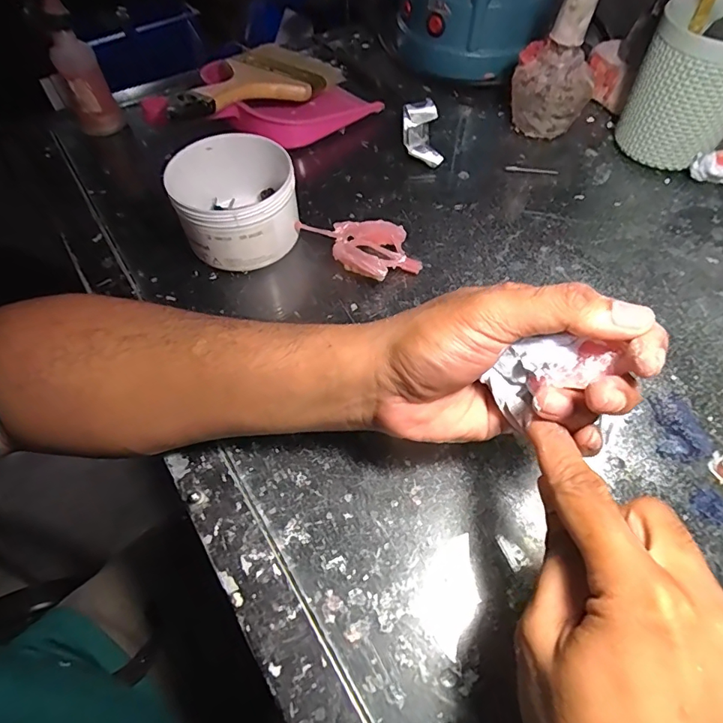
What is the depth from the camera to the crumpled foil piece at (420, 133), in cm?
45.1
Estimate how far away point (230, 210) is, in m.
0.338
